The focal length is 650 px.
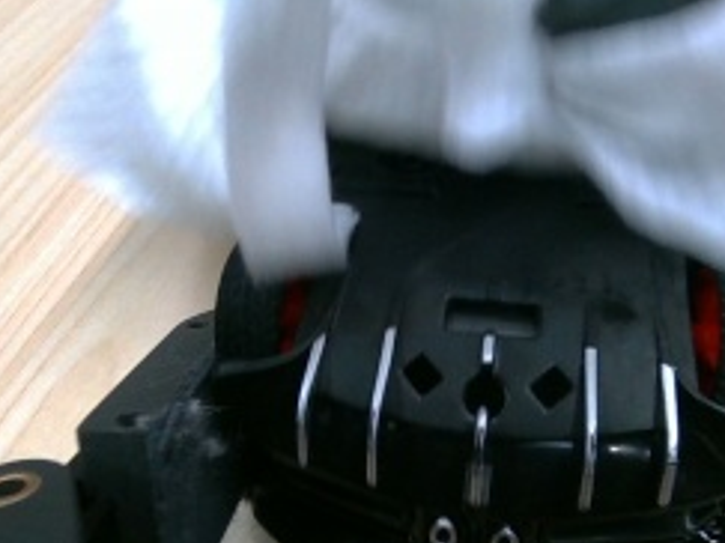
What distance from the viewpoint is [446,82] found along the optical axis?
8.1 cm

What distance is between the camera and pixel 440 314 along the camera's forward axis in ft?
0.235

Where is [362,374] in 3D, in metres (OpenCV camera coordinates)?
(0.000, 0.011, 0.070)

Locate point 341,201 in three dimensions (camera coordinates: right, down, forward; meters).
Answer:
(-0.002, -0.009, 0.083)

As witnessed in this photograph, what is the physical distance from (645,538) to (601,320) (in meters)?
0.025

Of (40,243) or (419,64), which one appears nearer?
(419,64)

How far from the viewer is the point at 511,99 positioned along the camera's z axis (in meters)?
0.078

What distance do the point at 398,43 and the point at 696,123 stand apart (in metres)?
0.036

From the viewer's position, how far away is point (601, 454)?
0.206 feet

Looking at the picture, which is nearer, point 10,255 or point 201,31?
point 201,31

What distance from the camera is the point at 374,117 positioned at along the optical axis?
0.076m

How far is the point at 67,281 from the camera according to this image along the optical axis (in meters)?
0.139

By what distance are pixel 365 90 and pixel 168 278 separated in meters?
0.075

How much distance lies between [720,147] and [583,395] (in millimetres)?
32

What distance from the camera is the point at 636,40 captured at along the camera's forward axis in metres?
0.069

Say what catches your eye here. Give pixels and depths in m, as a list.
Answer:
- wipe (690,108): 0.069 m
- black toy car (484,392): 0.068 m

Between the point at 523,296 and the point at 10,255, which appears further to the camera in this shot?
the point at 10,255

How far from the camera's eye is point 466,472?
6.5 centimetres
